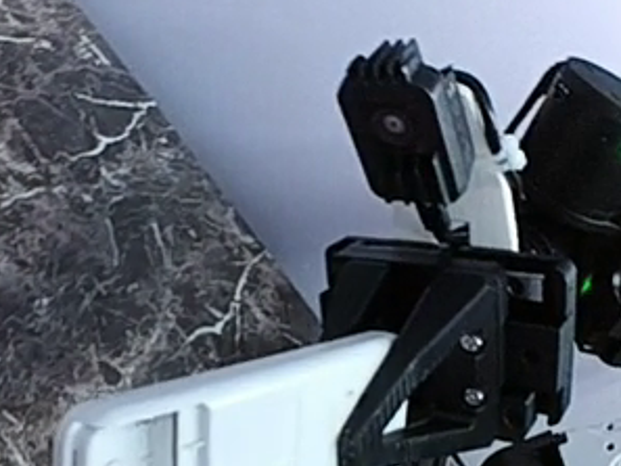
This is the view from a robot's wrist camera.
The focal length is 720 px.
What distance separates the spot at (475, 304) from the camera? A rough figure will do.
The camera is 23cm from the spot at (475, 304).
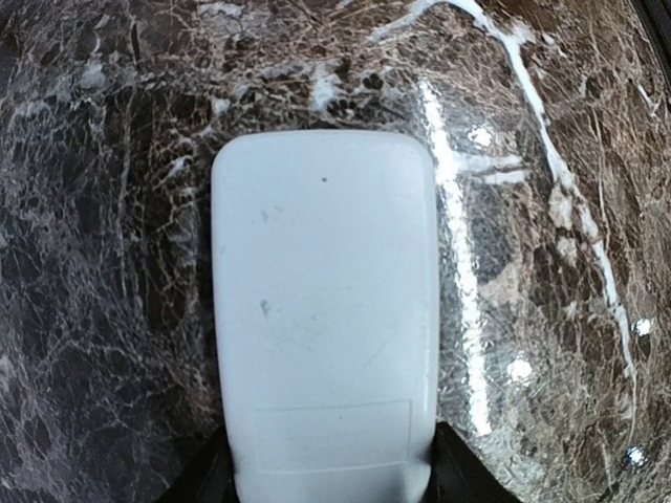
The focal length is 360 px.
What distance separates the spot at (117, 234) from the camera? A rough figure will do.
The camera is 9cm from the spot at (117, 234).
